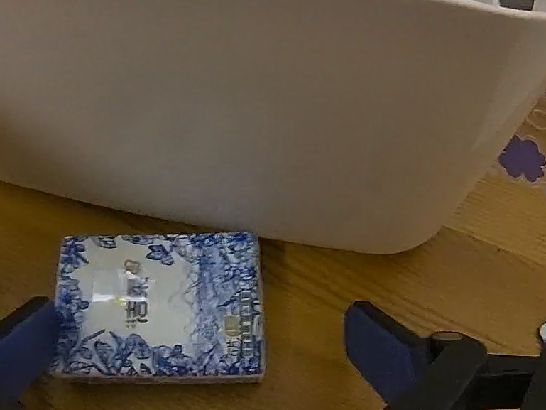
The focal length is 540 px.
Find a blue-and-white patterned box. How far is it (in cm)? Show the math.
Position in the image: (160, 312)
Edge pixels: (156, 234), (156, 382)
Span in pixels = 382 - 234 = 148 px
Real span ≈ 4.4 cm
Depth = focal length * real span / span in pixels = 540 * 4.4 / 148 = 16.1 cm
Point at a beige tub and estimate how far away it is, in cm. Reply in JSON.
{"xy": [184, 113], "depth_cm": 12.1}
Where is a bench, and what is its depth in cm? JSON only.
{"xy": [461, 283], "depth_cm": 17.2}
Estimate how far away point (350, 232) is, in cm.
15.7
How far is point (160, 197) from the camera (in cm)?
16.5
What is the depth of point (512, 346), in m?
0.158
